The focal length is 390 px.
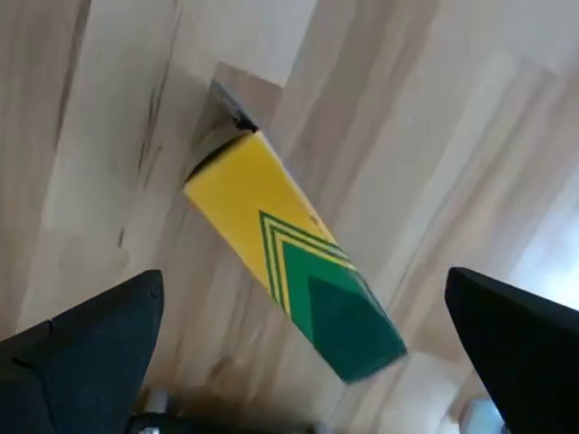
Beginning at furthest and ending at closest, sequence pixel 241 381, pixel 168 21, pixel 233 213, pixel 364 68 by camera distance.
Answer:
pixel 241 381
pixel 364 68
pixel 168 21
pixel 233 213

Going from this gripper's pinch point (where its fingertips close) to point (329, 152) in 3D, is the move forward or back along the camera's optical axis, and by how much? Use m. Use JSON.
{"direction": "forward", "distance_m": 0.092}

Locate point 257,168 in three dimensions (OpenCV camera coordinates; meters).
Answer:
(-0.010, -0.015, 0.117)

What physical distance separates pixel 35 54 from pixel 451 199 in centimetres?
21.7

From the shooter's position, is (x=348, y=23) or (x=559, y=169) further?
(x=559, y=169)

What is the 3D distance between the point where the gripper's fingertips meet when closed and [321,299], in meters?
0.027

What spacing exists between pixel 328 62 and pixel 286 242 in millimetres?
104

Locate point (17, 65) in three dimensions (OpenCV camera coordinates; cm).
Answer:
(-11.9, -6.6, 16.5)

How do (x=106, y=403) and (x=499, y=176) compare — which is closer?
(x=106, y=403)

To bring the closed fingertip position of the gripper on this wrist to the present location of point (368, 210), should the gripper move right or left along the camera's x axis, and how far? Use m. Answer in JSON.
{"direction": "right", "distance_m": 0.037}

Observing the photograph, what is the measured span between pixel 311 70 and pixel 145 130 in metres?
0.084

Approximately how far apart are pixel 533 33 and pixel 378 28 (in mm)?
79

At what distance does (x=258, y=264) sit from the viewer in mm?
127

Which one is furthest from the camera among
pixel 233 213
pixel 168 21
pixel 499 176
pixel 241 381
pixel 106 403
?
pixel 241 381

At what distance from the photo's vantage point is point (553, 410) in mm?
74

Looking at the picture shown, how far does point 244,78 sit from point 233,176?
0.277 feet

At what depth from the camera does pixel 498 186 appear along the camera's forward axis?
0.729 ft

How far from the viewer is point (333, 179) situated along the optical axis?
207 mm

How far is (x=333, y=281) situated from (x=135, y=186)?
4.52 inches

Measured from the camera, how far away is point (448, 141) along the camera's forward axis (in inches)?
8.23

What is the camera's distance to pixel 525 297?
0.284 ft

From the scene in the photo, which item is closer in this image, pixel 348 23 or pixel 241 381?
pixel 348 23

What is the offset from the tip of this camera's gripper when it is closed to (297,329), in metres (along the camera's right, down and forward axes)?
(-0.001, 0.050, 0.128)

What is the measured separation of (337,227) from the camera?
0.217 m

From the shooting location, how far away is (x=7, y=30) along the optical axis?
0.159 metres

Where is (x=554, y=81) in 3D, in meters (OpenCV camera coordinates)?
(0.136, -0.070, 0.206)

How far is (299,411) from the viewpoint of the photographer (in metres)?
0.257
